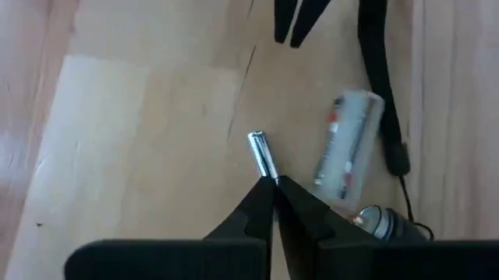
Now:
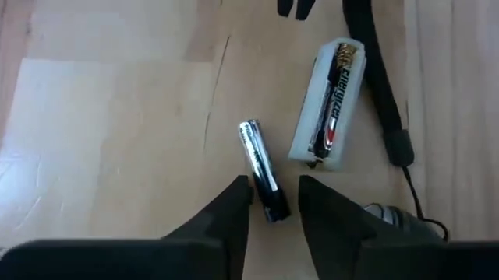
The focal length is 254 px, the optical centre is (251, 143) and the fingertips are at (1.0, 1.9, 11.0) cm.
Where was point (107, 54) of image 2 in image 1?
[141, 57]
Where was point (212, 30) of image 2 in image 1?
[238, 43]
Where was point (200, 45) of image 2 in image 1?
[227, 55]
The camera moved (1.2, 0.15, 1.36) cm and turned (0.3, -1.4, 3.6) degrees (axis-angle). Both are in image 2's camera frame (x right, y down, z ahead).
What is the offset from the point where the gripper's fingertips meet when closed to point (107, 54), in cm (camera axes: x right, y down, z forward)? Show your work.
In image 1: (141, 57)
Lens distortion: small
With the camera's turn undone = (141, 57) rotated by (-0.3, 1.4, -3.6) degrees = (143, 66)
Shift in x = 143 - 107 = 36 px
Pixels from centre = 143 - 251 = -108 px
Depth = (focal length * move right - pixels from centre * move ahead) / shift = (254 * 1.2 - (-108) * 1.36) / 36 = (304.8 - (-146.88)) / 36 = 451.68 / 36 = 12.5 cm
Right of the camera = (x - centre x) * depth / focal length = (107 - 251) * 12.5 / 254 = -7.1 cm
Down from the camera = (y - centre y) * depth / focal length = (54 - 143) * 12.5 / 254 = -4.4 cm
Offset = (right, down, depth) - fingertips = (-7.1, -4.4, 12.5) - (1.0, 1.9, 11.0) = (-8.1, -6.3, 1.5) cm
Would closing now pinch that exact spot? no
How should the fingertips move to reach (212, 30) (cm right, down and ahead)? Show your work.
In image 1: (238, 43)
Lens distortion: small
With the camera's turn undone = (238, 43) rotated by (-0.3, 1.4, -3.6) degrees = (238, 45)
Shift in x = 238 - 212 = 26 px
Pixels from centre = 238 - 251 = -13 px
Depth = (focal length * move right - pixels from centre * move ahead) / shift = (254 * 1.2 - (-13) * 1.36) / 26 = (304.8 - (-17.68)) / 26 = 322.48 / 26 = 12.4 cm
Right of the camera = (x - centre x) * depth / focal length = (212 - 251) * 12.4 / 254 = -1.9 cm
Down from the camera = (y - centre y) * depth / focal length = (30 - 143) * 12.4 / 254 = -5.5 cm
Offset = (right, down, depth) - fingertips = (-1.9, -5.5, 12.4) - (1.0, 1.9, 11.0) = (-2.9, -7.4, 1.4) cm
Would closing now pinch that exact spot? no
